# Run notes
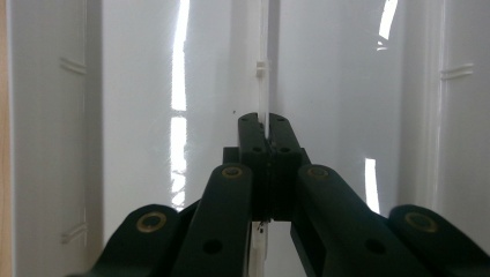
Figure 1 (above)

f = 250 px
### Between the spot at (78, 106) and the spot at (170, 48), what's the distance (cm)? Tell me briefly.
roughly 7.2 cm

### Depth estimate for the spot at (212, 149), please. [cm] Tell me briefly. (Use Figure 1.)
Depth: 17.2 cm.

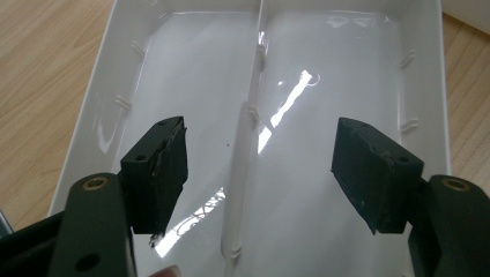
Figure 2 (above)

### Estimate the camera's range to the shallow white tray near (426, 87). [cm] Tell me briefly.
Roughly 13.5 cm from the viewpoint.

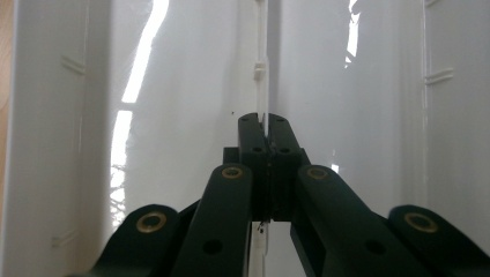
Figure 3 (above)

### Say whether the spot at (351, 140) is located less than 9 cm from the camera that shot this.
nope

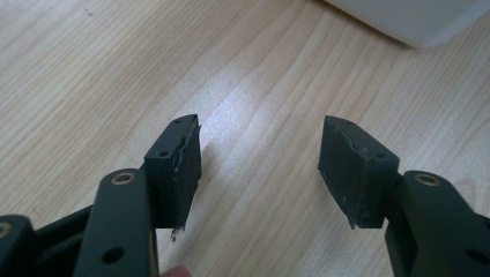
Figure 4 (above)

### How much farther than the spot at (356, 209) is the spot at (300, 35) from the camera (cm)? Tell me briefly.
The spot at (300, 35) sits 6.3 cm further back.

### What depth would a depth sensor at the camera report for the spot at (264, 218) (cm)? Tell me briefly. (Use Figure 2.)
Estimated at 13.5 cm.

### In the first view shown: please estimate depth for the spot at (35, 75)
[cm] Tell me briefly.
It's 12.4 cm away.

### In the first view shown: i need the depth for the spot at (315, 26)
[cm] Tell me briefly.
Depth: 17.1 cm.

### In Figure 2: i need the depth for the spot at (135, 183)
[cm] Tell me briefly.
Its depth is about 7.2 cm.

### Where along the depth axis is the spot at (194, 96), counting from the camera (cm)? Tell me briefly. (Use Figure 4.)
It's roughly 13.0 cm from the lens.

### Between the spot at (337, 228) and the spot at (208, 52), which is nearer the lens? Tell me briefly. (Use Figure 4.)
The spot at (337, 228) is nearer.

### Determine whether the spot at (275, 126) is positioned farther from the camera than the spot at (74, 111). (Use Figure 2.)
nope

